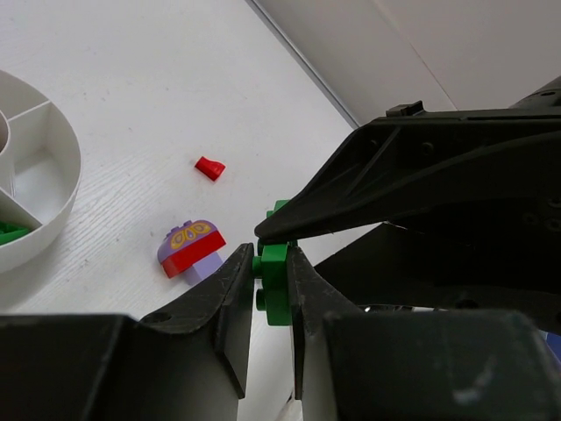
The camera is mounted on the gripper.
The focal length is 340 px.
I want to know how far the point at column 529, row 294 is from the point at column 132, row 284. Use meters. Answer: 0.325
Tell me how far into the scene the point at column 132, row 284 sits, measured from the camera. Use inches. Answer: 13.4
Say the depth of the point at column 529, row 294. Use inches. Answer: 5.0
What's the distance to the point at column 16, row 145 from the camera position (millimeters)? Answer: 269
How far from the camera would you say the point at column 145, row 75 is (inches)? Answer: 17.3
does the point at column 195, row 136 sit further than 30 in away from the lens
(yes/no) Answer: no
